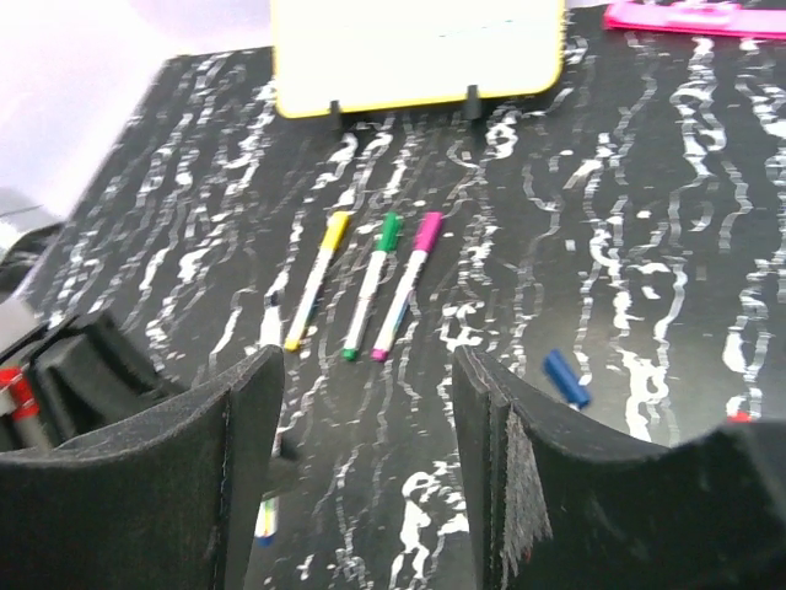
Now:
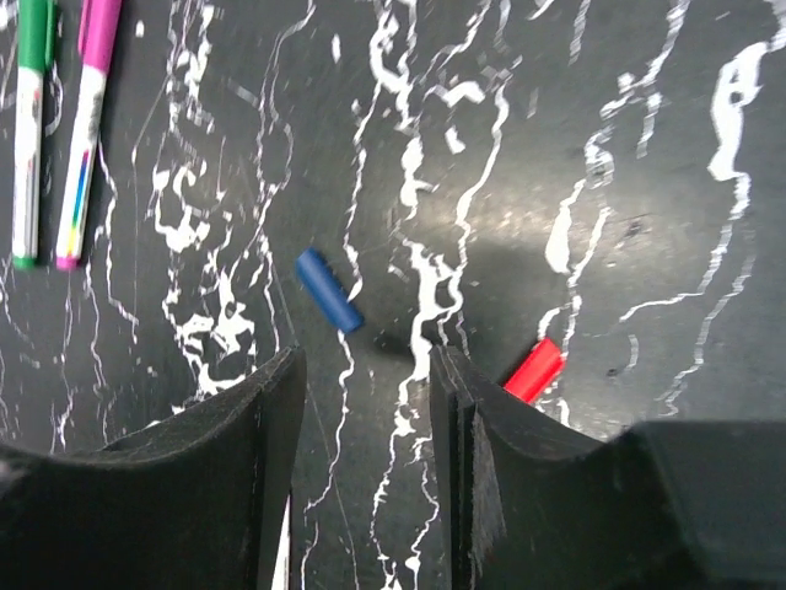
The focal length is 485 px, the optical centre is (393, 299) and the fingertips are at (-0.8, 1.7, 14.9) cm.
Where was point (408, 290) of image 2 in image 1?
[623, 381]
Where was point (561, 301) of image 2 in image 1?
[740, 391]
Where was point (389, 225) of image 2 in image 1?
[606, 340]
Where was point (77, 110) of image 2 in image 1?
[405, 271]
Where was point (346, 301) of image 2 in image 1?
[580, 384]
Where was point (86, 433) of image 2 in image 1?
[360, 478]
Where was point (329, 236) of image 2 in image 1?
[565, 346]
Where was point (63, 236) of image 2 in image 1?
[383, 337]
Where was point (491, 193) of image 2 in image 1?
[680, 323]
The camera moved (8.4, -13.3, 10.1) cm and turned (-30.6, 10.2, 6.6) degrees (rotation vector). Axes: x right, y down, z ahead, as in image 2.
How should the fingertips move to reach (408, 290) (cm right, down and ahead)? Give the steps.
Match in image 1: (623, 381)
Lens distortion: small
Corrected for the turn = (623, 381) rotated by (30.6, -10.2, -6.6) degrees = (527, 93)
Disparity in y = 93 − 290 = -197 px
Pixels from centre = 93 − 299 = -206 px
Depth = (focal length × move down − pixels from centre × move ahead) / disparity = (485 × (-13.3) − (-206) × 10.1) / (-197) = (-6450.5 − (-2080.6)) / (-197) = -4369.9 / (-197) = 22.2 cm
Right of the camera = (x − centre x) × depth / focal length = (408 − 393) × 22.2 / 485 = 0.7 cm
Down from the camera = (y − centre y) × depth / focal length = (290 − 299) × 22.2 / 485 = -0.4 cm
From the fingertips = (right, down, depth) − fingertips = (0.7, -0.4, 22.2) − (-0.8, 1.7, 14.9) = (1.5, -2.1, 7.3) cm
Between the fingers? no
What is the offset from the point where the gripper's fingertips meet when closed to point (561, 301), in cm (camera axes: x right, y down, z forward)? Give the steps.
Match in image 1: (740, 391)
Lens distortion: small
Corrected for the turn = (740, 391) rotated by (30.6, -10.2, -6.6) degrees = (632, 92)
Disparity in y = 92 − 301 = -209 px
Pixels from centre = 92 − 299 = -207 px
Depth = (focal length × move down − pixels from centre × move ahead) / disparity = (485 × (-13.3) − (-207) × 10.1) / (-209) = (-6450.5 − (-2090.7)) / (-209) = -4359.8 / (-209) = 20.9 cm
Right of the camera = (x − centre x) × depth / focal length = (561 − 393) × 20.9 / 485 = 7.2 cm
Down from the camera = (y − centre y) × depth / focal length = (301 − 299) × 20.9 / 485 = 0.1 cm
From the fingertips = (right, down, depth) − fingertips = (7.2, 0.1, 20.9) − (-0.8, 1.7, 14.9) = (8.0, -1.6, 6.0) cm
Between the fingers? no
